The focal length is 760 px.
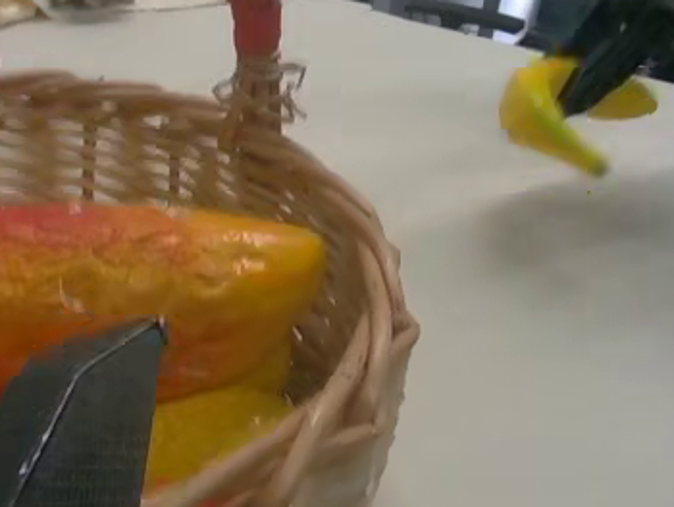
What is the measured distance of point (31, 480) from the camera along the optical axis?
0.062 meters

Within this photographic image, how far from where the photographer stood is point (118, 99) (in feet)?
0.854

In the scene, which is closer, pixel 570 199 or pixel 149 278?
pixel 149 278

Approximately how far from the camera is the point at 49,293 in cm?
18.8

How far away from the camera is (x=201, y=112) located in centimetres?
25.3

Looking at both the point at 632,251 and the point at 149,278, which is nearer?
the point at 149,278

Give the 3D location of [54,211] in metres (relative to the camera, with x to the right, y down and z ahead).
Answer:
(-0.076, -0.011, 0.206)

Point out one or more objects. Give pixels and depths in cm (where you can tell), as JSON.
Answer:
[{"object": "yellow banana", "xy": [557, 112], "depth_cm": 40.8}, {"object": "orange-and-yellow mango", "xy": [91, 293], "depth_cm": 19.1}, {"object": "wicker basket", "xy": [305, 479]}]

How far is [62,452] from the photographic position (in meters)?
0.068

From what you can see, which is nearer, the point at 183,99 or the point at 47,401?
the point at 47,401

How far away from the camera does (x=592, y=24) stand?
1.354 ft

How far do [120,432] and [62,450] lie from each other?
0.051ft

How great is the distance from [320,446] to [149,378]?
0.048 metres

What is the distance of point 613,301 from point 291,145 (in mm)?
208

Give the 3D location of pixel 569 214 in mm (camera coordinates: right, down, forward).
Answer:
(136, -22, 448)

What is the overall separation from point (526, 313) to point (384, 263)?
18.2cm

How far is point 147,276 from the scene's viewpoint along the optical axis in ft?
0.641

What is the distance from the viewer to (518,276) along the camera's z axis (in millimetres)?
382
